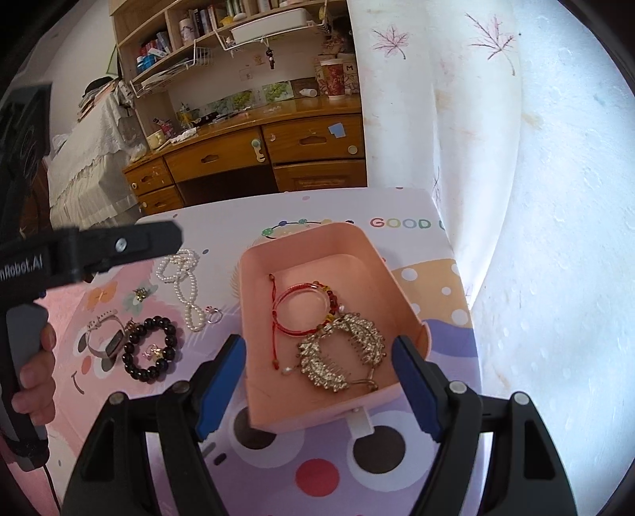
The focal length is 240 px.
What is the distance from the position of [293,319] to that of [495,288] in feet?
0.589

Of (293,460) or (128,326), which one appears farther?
(128,326)

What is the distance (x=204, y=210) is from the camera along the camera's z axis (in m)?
0.426

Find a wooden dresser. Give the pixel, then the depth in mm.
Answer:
[254,155], 775 mm

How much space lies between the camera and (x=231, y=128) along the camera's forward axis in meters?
0.701

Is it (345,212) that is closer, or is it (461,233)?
(461,233)

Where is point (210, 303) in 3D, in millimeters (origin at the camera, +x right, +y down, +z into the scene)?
(-127, 35, 266)

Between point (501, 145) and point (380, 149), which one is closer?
point (501, 145)

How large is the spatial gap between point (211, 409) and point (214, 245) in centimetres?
31.0

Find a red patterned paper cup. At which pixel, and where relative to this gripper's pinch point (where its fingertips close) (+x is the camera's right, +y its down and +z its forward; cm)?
(332, 77), offset (4.9, -75.5, 55.0)

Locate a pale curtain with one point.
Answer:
(468, 118)

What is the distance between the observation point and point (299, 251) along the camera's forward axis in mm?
266

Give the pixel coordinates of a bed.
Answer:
[85,158]

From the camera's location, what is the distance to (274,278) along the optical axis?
267 millimetres

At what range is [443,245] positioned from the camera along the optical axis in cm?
26.9

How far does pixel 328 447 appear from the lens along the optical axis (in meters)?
0.151

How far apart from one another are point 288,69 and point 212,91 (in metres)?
0.469

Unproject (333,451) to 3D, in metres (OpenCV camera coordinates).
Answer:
(0.011, 0.135, 0.148)

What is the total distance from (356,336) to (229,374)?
0.433ft

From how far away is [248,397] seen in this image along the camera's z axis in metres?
0.140

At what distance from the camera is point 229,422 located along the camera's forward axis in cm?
17.1

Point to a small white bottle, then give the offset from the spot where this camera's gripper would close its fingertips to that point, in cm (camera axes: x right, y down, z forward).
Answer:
(308, 93), offset (-4.6, -87.5, 77.2)
